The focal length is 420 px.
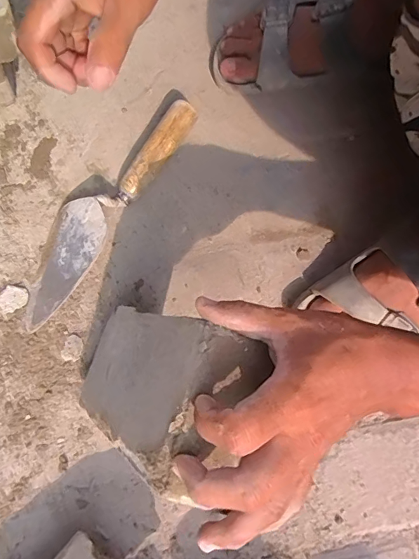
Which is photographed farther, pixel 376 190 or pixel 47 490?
pixel 376 190

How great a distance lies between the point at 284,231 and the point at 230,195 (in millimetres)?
77

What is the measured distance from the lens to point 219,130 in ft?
1.654

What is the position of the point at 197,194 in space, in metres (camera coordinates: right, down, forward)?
(-0.016, -0.105, 0.496)

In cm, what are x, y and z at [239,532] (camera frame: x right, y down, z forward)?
(1.4, 13.8, 25.5)

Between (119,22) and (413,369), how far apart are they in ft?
0.894

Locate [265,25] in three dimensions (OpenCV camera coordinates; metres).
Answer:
(0.065, -0.305, 0.485)

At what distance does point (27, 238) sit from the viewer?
0.455 metres

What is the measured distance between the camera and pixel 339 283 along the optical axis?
0.475 metres

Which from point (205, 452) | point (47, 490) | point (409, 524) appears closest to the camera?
point (205, 452)

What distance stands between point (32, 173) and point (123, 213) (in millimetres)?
120

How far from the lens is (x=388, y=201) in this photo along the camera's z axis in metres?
0.510

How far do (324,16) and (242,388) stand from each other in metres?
0.410

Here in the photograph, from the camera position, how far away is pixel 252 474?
0.230 metres

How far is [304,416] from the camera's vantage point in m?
0.241

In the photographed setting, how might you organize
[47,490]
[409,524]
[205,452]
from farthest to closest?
[409,524] → [47,490] → [205,452]

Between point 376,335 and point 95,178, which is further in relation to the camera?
point 95,178

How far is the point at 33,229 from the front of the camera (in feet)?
1.500

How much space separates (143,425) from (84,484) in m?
0.206

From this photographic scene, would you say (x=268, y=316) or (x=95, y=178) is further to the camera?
(x=95, y=178)

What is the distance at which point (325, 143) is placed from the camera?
51.5 centimetres

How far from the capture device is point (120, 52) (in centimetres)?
24.5

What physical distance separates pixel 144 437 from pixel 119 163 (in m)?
0.320
